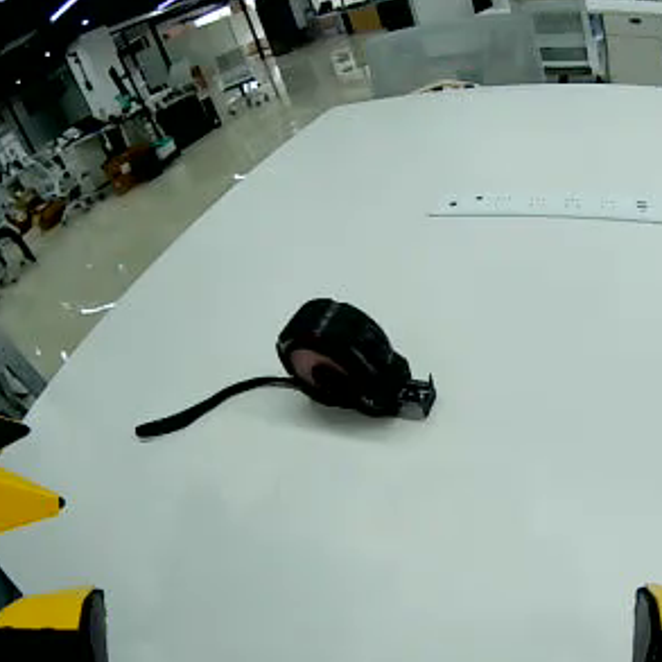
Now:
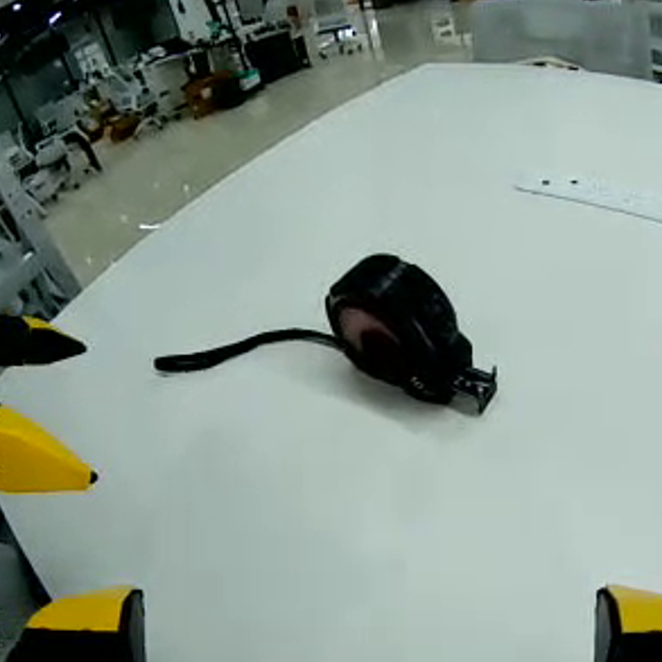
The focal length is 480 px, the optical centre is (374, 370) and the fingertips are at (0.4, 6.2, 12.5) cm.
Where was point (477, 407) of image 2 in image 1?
[422, 412]
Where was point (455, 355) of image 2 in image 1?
[395, 372]
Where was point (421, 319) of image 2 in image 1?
[359, 347]
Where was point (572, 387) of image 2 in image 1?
[504, 382]
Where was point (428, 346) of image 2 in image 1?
[370, 370]
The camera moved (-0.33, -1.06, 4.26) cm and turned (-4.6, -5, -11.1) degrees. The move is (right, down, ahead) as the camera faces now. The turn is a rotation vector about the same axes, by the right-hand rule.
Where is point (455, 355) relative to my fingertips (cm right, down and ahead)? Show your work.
In image 1: (395, 372)
Lens distortion: small
With the camera's turn undone = (395, 372) rotated by (4.6, 5, 11.1) degrees = (440, 342)
Disparity in x = 440 - 455 = -15 px
Pixels from centre = 440 - 374 = 66 px
Depth = (focal length × move right - pixels from centre × move ahead) / disparity = (480 × (-0.33) - 66 × 4.26) / (-15) = (-158.4 - 281.16) / (-15) = -439.56 / (-15) = 29.3 cm
Right of the camera = (x - centre x) × depth / focal length = (455 - 374) × 29.3 / 480 = 4.9 cm
Down from the camera = (y - centre y) × depth / focal length = (355 - 370) × 29.3 / 480 = -0.9 cm
Offset = (right, down, depth) - fingertips = (4.9, -0.9, 29.3) - (0.4, 6.2, 12.5) = (4.5, -7.1, 16.8) cm
If I closed now, would that point be between the fingertips? no
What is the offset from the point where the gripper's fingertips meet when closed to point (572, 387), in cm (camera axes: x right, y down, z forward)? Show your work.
In image 1: (504, 382)
Lens distortion: too large to triangulate
Depth by eye ≈ 29.9 cm
Right of the camera ≈ 13.1 cm
Down from the camera ≈ 1.1 cm
Offset = (right, down, depth) - fingertips = (13.1, 1.1, 29.9) - (0.4, 6.2, 12.5) = (12.7, -5.1, 17.4) cm
If I closed now, would that point be between the fingertips? no
